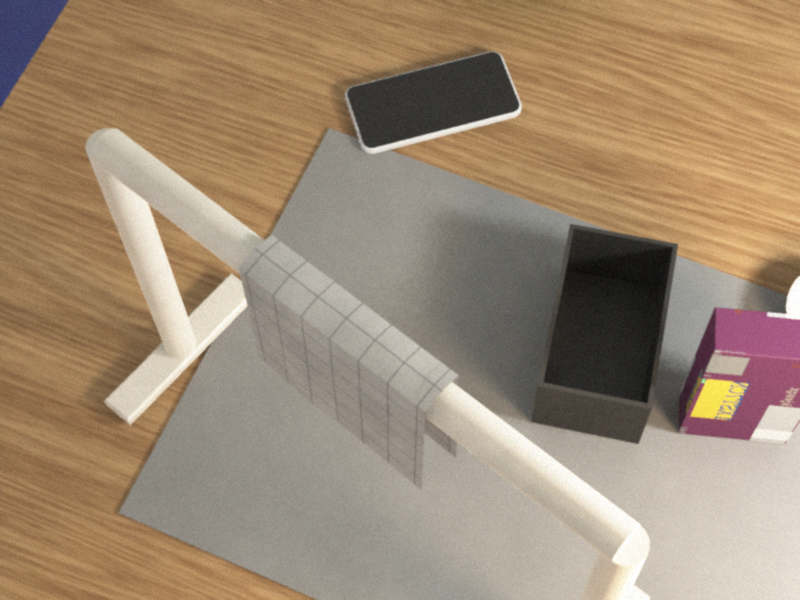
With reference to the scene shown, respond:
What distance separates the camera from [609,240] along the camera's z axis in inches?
47.59

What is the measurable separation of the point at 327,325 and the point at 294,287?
0.03 m

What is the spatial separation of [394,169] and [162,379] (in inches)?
11.60

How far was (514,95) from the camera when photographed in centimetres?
135.1

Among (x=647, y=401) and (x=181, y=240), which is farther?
(x=181, y=240)

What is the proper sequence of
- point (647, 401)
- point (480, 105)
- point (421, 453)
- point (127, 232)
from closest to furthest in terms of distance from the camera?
1. point (421, 453)
2. point (127, 232)
3. point (647, 401)
4. point (480, 105)

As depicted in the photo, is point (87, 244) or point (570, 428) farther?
point (87, 244)

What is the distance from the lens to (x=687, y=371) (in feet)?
4.04

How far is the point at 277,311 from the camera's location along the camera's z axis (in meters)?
0.90

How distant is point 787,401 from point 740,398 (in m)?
0.04

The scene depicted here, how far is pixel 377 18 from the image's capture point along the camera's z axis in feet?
4.62

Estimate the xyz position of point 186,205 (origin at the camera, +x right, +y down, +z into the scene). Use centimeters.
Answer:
(-13.7, -6.1, 91.3)

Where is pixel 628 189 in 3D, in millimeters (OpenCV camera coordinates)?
(212, -102, 1316)

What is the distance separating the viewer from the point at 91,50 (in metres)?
1.40

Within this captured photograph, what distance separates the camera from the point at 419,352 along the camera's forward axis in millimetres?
863

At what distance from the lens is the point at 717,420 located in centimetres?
116.9

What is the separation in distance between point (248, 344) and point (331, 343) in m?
0.39
